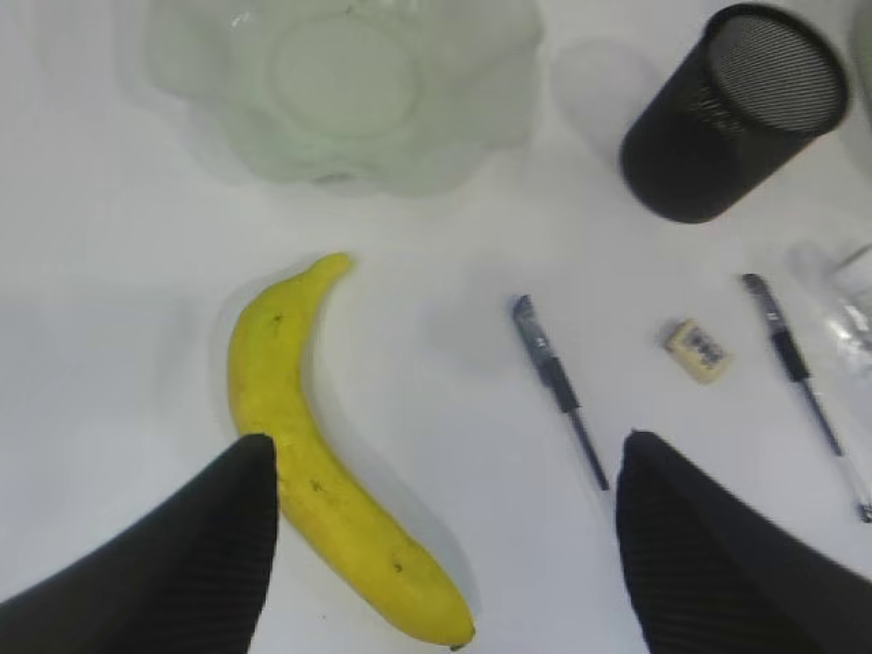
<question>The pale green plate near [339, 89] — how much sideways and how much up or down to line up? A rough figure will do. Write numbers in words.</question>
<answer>left six centimetres; up five centimetres</answer>
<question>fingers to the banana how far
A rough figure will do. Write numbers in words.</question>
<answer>nineteen centimetres</answer>
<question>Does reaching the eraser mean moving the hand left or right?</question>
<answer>right</answer>
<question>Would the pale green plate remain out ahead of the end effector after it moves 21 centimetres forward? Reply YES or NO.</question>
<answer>YES</answer>
